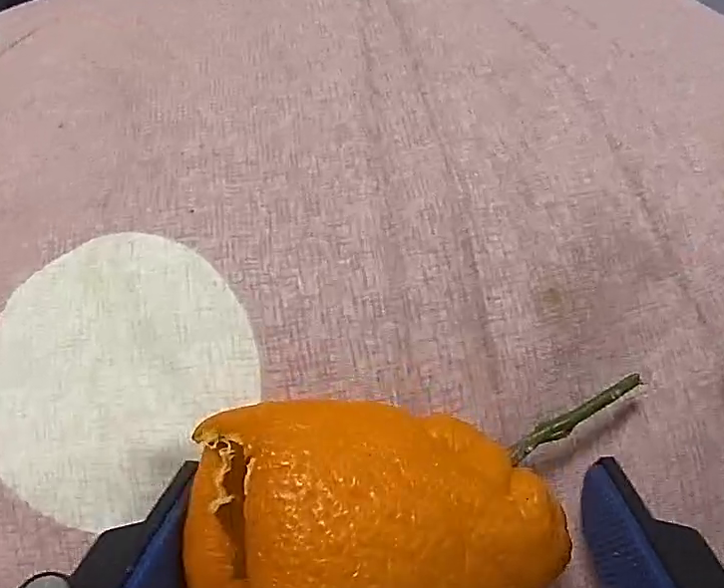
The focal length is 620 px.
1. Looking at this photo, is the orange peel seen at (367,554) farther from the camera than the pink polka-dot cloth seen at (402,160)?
nope
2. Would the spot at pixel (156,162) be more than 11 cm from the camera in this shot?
yep
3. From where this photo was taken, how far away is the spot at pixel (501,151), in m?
0.156 m
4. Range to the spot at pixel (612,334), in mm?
136 mm
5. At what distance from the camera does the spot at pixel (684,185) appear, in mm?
146 mm
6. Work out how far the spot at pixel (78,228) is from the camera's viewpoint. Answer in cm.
15.0 cm
